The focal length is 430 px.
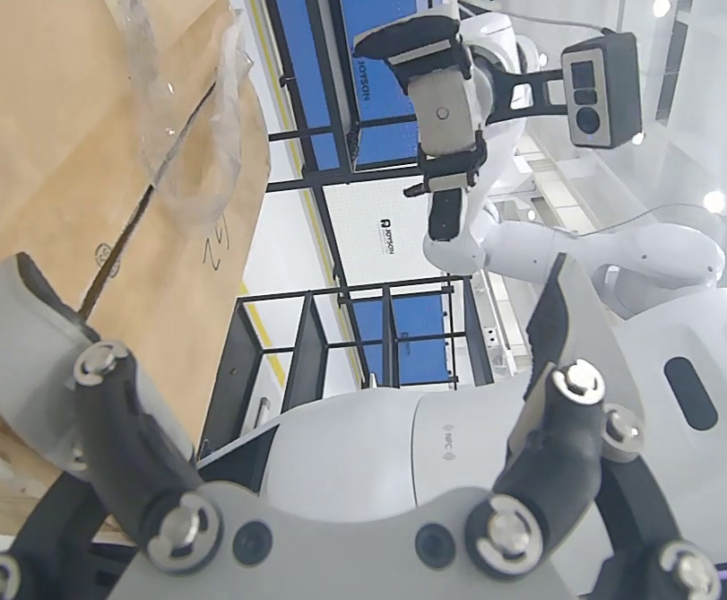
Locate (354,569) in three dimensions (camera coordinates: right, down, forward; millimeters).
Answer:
(-1, 35, 60)

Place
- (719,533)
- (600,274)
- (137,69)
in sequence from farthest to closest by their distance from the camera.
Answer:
(600,274), (719,533), (137,69)

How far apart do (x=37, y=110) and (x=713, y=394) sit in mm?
474

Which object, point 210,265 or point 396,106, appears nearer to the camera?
point 210,265

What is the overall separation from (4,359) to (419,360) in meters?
3.360

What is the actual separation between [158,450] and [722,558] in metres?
0.426

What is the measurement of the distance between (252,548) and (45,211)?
0.414ft

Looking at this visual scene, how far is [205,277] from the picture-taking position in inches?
9.63

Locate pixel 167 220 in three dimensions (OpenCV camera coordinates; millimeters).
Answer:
(-97, -39, 204)

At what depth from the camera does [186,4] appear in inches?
8.85

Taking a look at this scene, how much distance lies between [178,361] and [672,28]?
18.838 ft

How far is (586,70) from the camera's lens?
0.813 ft

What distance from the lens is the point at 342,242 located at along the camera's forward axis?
3685mm

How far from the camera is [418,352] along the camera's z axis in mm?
3315

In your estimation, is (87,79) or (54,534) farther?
(87,79)

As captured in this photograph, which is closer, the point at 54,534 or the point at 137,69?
the point at 54,534

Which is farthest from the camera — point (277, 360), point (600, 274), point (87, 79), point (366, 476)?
point (277, 360)

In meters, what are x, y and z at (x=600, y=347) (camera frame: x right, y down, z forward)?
(0.051, 0.010, 0.095)

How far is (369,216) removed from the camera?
349.6 cm

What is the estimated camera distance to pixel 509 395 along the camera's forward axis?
49.5 cm

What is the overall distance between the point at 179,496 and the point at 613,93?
11.68 inches

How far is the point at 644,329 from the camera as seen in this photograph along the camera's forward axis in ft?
1.446

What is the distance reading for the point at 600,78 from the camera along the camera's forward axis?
0.243 meters
